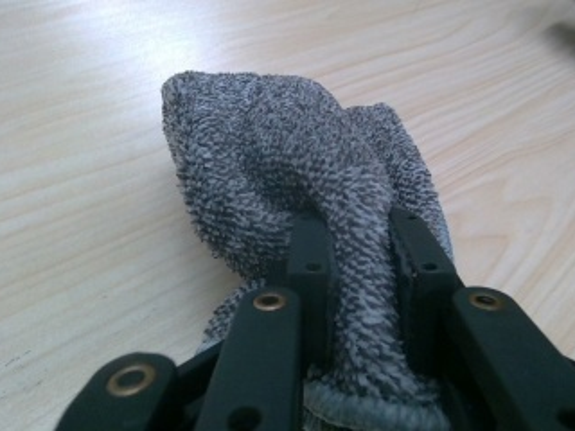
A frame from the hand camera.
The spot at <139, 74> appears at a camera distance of 8.3 inches.
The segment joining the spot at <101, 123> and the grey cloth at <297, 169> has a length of 5.3 inches.
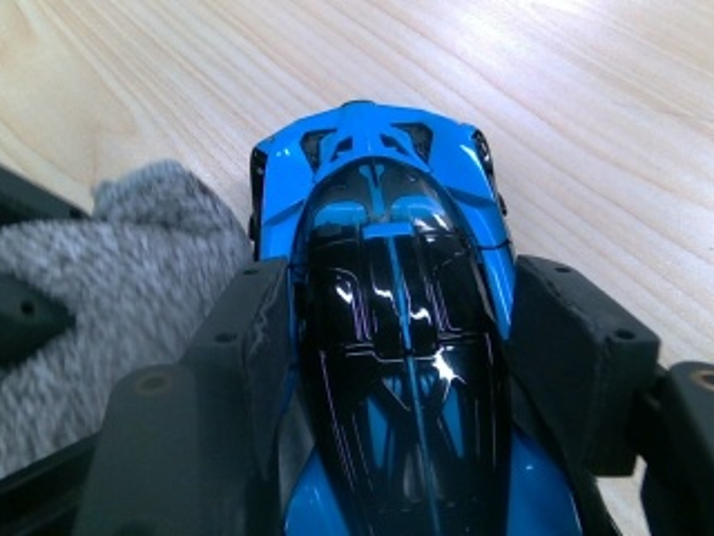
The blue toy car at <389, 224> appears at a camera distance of 3.8 inches.
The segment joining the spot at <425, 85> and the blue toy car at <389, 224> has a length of 4.1 inches.
